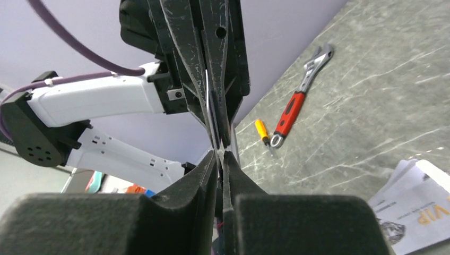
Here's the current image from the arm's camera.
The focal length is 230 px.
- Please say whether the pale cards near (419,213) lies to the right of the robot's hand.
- Yes.
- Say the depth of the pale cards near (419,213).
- About 0.235 m.
